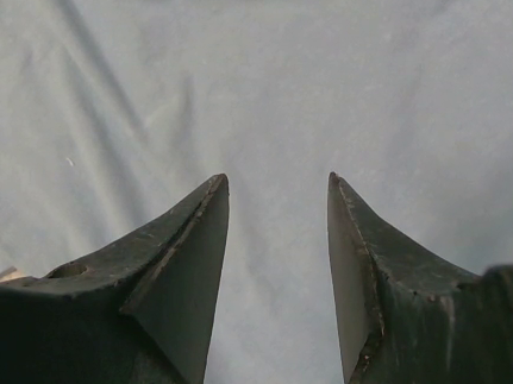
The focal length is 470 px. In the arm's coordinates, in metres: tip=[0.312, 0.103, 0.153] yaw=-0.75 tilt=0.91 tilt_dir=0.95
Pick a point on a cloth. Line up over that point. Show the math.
Cloth: at (138, 21)
Going straight down, the gripper lands at: (325, 165)
Offset right in the picture ≈ -0.125 m
Offset up in the picture ≈ 0.095 m
Picture right, in the arm's axes = (cos(yaw), sin(yaw)) = (cos(-0.75), sin(-0.75)) = (0.732, -0.682)
Picture up, in the arm's axes = (-sin(yaw), cos(yaw)) = (0.682, 0.732)
Move = offset right × picture right + offset up × picture up = -0.125 × (0.732, -0.682) + 0.095 × (0.682, 0.732) = (-0.027, 0.155) m
New position = tip + move = (0.312, 0.103) + (-0.027, 0.155) = (0.285, 0.258) m
Length of the move = √((-0.027)² + 0.155²) = 0.157 m
Lined up before the move (within 0.02 m)? 0.157 ≥ 0.02, so no
